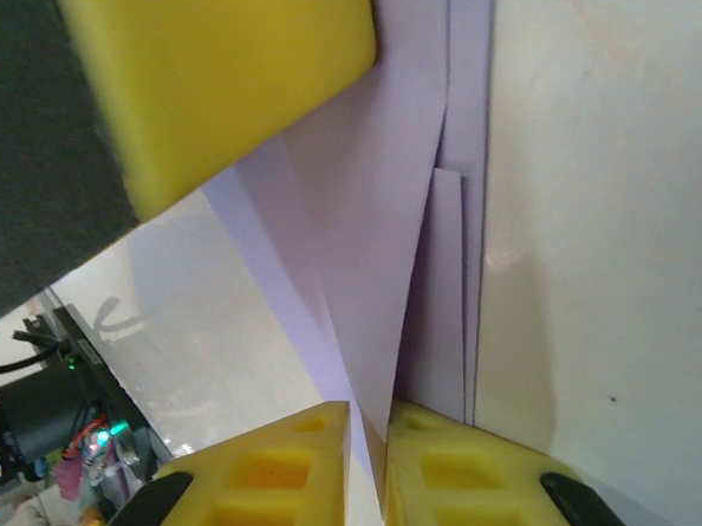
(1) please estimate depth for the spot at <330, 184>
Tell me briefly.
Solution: About 81 mm.
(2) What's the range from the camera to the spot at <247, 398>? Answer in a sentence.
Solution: It's roughly 152 mm from the lens.
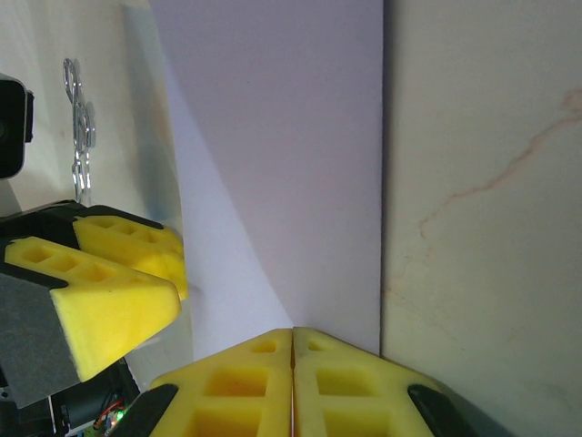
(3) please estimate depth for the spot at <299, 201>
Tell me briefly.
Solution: About 91 mm.
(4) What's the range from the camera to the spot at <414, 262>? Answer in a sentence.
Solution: It's roughly 66 mm from the lens.
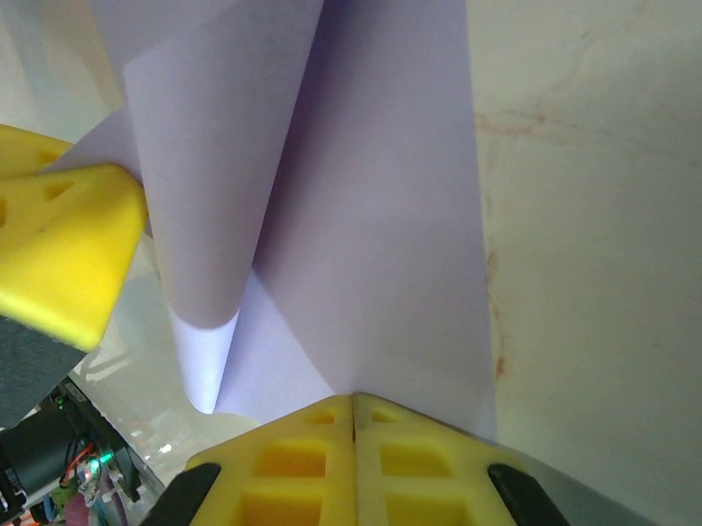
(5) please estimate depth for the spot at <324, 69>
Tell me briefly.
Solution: About 65 mm.
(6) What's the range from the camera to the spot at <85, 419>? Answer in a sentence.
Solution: It's roughly 391 mm from the lens.
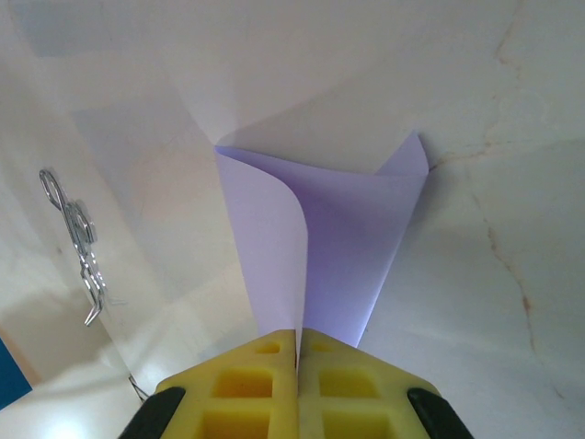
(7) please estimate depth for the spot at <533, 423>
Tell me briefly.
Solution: About 87 mm.
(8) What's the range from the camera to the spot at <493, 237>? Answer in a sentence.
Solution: It's roughly 75 mm from the lens.
